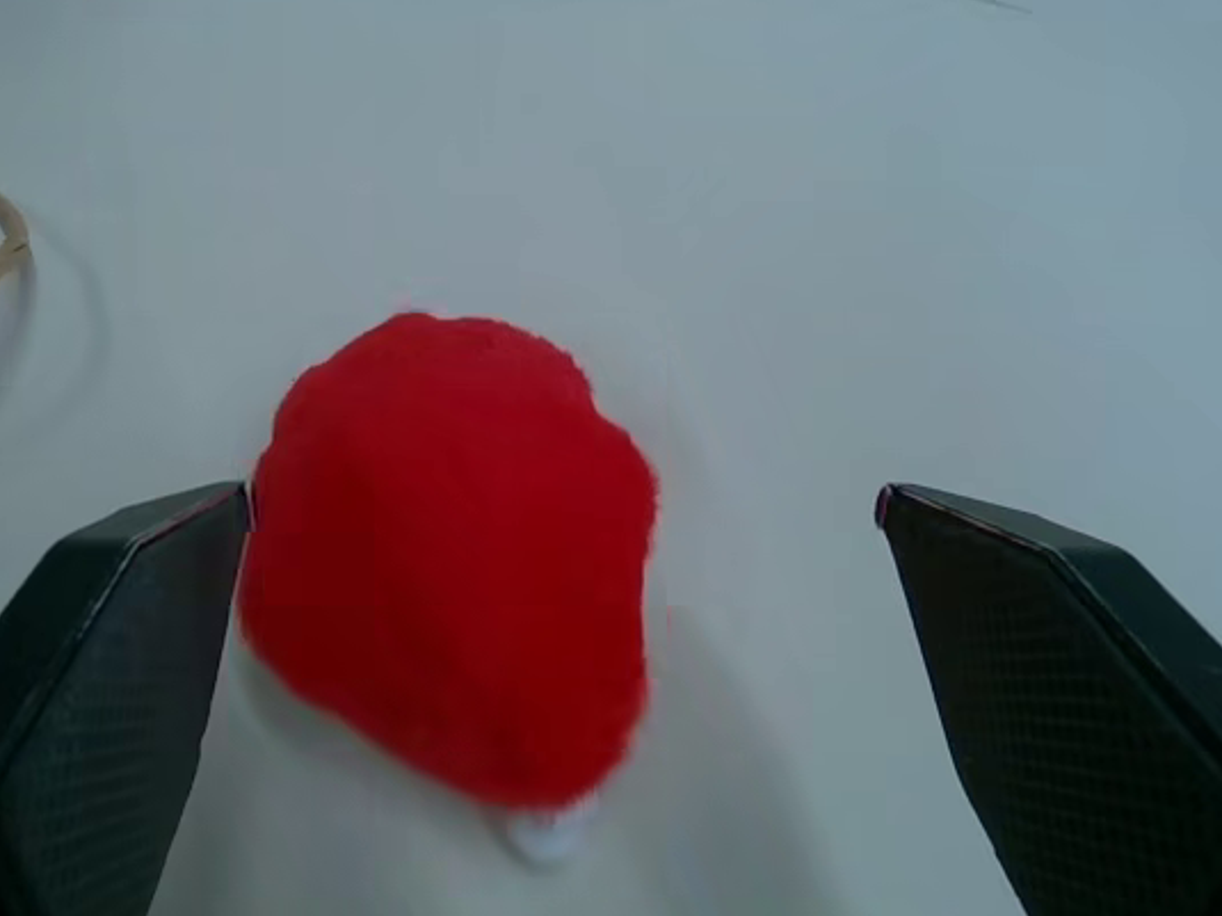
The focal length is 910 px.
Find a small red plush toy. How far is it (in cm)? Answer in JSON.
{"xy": [446, 553], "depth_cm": 10.3}
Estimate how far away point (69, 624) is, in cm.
6.3
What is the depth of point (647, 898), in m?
0.112
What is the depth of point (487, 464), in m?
0.109
